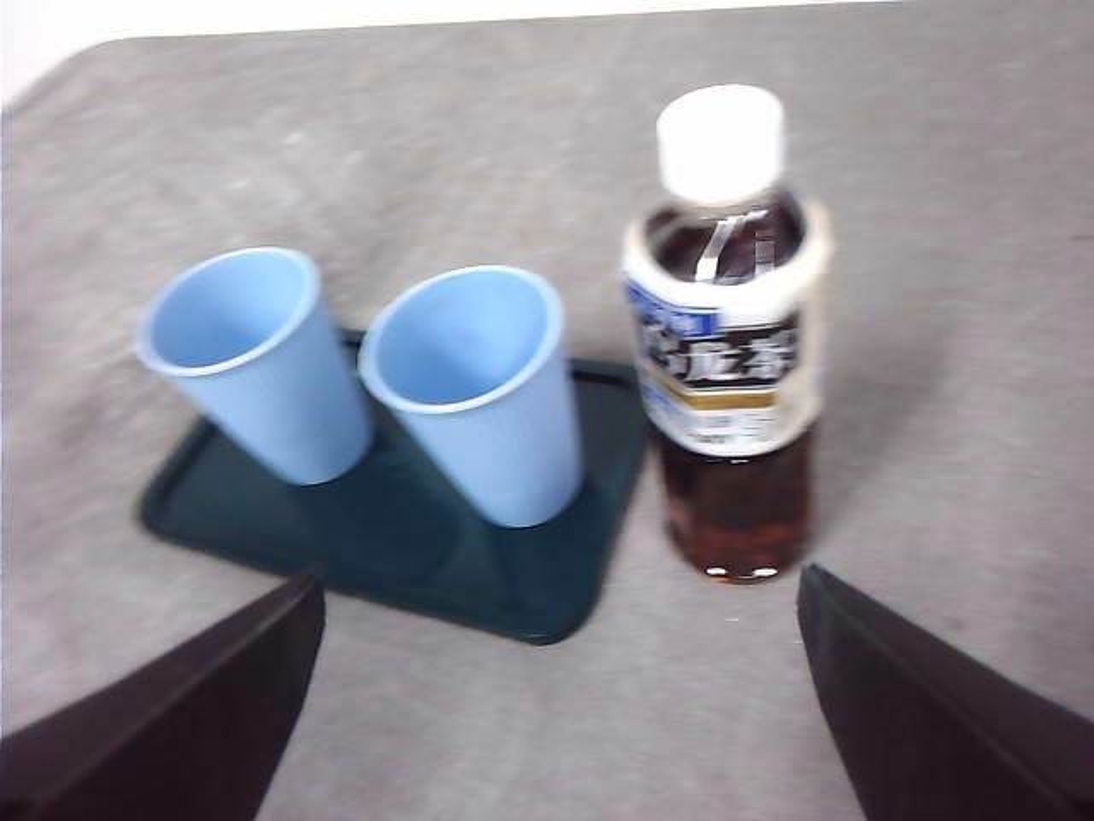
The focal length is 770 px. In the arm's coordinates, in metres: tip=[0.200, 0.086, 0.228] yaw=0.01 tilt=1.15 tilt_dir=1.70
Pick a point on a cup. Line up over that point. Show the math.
Cup: at (236, 332)
Where the gripper would land: below the image
Gap right in the image ≈ -0.202 m
Gap up in the image ≈ 0.238 m
Image right, in the arm's axes = (cos(yaw), sin(yaw)) = (cos(0.01), sin(0.01)) = (1.000, 0.010)
Image up, in the arm's axes = (-sin(yaw), cos(yaw)) = (-0.010, 1.000)
Move = gap right · image right + gap up · image up = -0.202 · (1.000, 0.010) + 0.238 · (-0.010, 1.000) = (-0.204, 0.236) m
New position = tip + move = (0.200, 0.086) + (-0.204, 0.236) = (-0.004, 0.322) m
Distance to move = √((-0.204)² + 0.236²) = 0.312 m
Lined up before moving (within 0.02 m)? 0.312 ≥ 0.02, so no
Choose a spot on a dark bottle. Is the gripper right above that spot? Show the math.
Dark bottle: at (727, 264)
Where the gripper would land: below the image
Gap right in the image ≈ 0.039 m
Gap up in the image ≈ 0.113 m
Image right, in the arm's axes = (cos(yaw), sin(yaw)) = (cos(0.01), sin(0.01)) = (1.000, 0.010)
Image up, in the arm's axes = (-sin(yaw), cos(yaw)) = (-0.010, 1.000)
Move = gap right · image right + gap up · image up = 0.039 · (1.000, 0.010) + 0.113 · (-0.010, 1.000) = (0.038, 0.113) m
New position = tip + move = (0.200, 0.086) + (0.038, 0.113) = (0.238, 0.199) m
Distance to move = √(0.038² + 0.113²) = 0.119 m
Lined up (within 0.02 m)? 0.119 ≥ 0.02, so no
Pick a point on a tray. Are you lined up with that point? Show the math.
Tray: at (385, 531)
Where the gripper would land: below the image
Gap right in the image ≈ -0.141 m
Gap up in the image ≈ 0.160 m
Image right, in the arm's axes = (cos(yaw), sin(yaw)) = (cos(0.01), sin(0.01)) = (1.000, 0.010)
Image up, in the arm's axes = (-sin(yaw), cos(yaw)) = (-0.010, 1.000)
Move = gap right · image right + gap up · image up = -0.141 · (1.000, 0.010) + 0.160 · (-0.010, 1.000) = (-0.143, 0.159) m
New position = tip + move = (0.200, 0.086) + (-0.143, 0.159) = (0.057, 0.245) m
Distance to move = √((-0.143)² + 0.159²) = 0.214 m
Lined up (within 0.02 m)? 0.214 ≥ 0.02, so no
